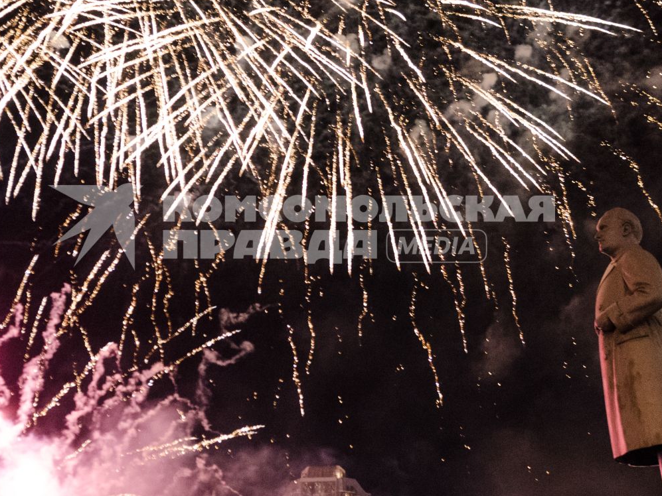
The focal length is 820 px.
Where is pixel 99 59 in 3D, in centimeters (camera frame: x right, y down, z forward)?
(-371, -304, 1298)

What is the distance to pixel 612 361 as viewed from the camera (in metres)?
8.41

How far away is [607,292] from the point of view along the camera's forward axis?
27.7 ft

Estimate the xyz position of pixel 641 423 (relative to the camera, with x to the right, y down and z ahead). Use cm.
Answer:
(294, 166, 796)

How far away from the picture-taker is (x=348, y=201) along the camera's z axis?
45.1 feet

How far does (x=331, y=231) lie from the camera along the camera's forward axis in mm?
15281

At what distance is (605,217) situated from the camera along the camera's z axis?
28.1 feet

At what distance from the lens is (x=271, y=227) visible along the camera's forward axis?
46.8 ft

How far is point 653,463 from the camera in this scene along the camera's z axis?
27.6ft

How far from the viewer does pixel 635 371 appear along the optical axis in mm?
8119

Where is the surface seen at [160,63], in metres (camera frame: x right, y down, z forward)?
(-2.86, -3.10, 13.59)

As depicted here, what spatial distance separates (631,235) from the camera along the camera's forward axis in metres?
8.48
